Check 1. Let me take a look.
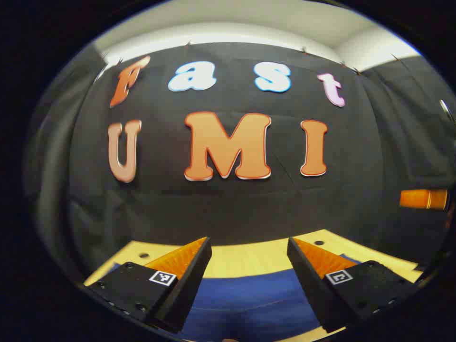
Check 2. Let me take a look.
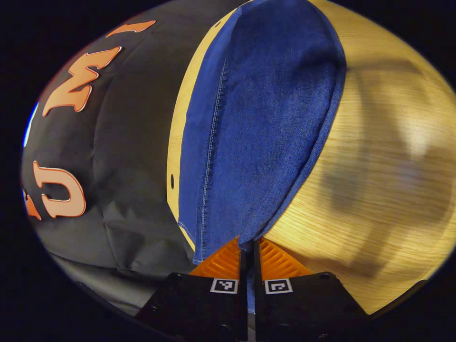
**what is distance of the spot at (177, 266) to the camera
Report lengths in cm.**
45.8 centimeters

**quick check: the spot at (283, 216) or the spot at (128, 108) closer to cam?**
the spot at (283, 216)

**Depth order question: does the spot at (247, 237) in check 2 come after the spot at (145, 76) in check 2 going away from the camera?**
no

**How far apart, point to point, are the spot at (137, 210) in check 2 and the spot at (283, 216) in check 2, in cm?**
55.1 centimeters

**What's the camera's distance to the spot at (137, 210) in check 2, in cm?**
48.0 centimeters

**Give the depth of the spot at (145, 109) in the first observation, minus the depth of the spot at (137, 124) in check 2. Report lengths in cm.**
11.5 centimeters

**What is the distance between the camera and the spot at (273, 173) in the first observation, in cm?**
57.8 centimeters

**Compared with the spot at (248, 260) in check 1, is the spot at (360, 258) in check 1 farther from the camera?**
no

